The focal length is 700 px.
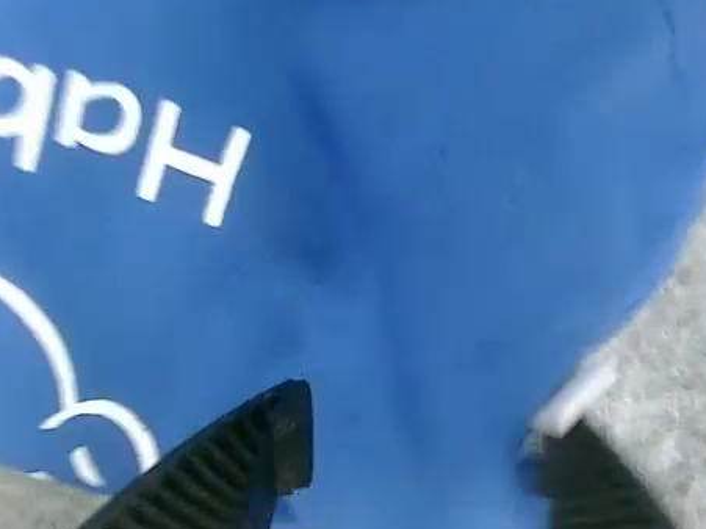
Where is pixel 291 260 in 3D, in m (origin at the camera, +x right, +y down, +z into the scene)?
(-0.012, -0.001, 0.138)

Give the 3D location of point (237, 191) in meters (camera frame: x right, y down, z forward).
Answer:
(-0.023, -0.014, 0.141)

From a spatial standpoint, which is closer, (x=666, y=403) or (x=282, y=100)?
(x=282, y=100)

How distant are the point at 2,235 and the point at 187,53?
5.2 cm

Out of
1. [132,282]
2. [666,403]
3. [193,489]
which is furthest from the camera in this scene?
[666,403]

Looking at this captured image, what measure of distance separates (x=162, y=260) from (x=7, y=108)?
0.040 m

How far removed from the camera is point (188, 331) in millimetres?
148

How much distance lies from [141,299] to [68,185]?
27 mm

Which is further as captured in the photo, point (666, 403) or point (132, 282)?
point (666, 403)

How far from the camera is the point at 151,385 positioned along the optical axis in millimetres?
151

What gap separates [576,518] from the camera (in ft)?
0.303

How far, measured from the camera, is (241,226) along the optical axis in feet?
0.467

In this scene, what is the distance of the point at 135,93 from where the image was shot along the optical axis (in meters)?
0.135

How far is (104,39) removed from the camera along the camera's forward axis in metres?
0.132

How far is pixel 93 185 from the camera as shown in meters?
0.140

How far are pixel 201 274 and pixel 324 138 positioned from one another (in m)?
0.039

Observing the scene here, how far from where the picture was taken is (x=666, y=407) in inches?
6.77

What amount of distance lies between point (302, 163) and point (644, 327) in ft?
0.296

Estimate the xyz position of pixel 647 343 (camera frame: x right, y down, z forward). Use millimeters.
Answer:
(70, 19, 166)

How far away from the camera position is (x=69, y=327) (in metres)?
0.148

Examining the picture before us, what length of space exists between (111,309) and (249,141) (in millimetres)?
45

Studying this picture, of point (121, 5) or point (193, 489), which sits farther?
point (121, 5)

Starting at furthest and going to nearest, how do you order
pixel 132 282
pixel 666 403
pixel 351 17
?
pixel 666 403 → pixel 132 282 → pixel 351 17
